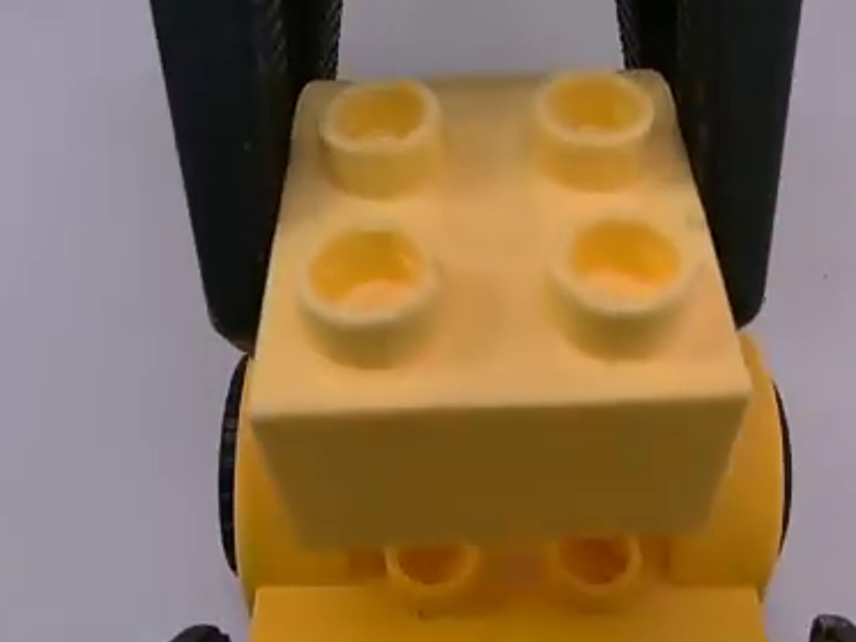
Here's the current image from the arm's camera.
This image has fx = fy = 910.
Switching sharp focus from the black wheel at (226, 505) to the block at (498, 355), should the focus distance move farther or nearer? Nearer
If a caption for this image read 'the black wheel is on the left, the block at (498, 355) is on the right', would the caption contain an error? No
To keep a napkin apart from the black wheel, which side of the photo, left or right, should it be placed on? Right
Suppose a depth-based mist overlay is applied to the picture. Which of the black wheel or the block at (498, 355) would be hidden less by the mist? The block
